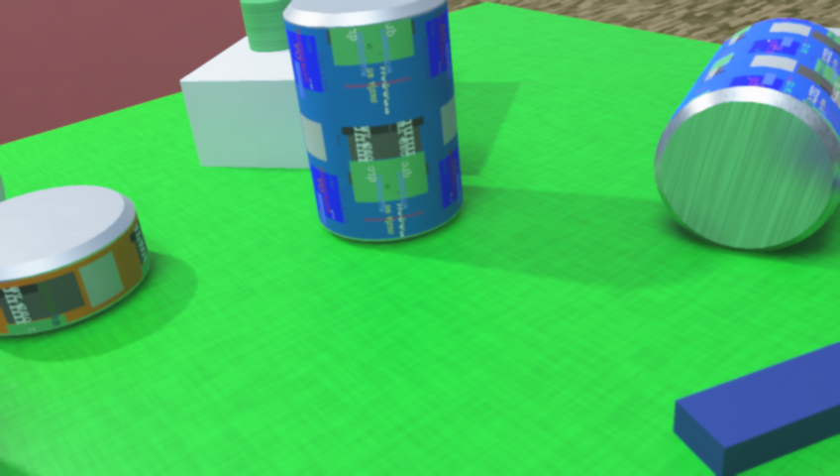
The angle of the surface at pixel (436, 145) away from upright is 0°.
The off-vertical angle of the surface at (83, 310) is 0°.
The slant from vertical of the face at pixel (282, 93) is 0°.
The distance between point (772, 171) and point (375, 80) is 16.6 centimetres.
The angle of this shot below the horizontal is 29°.
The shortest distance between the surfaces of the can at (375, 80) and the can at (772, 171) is 9.2 centimetres.
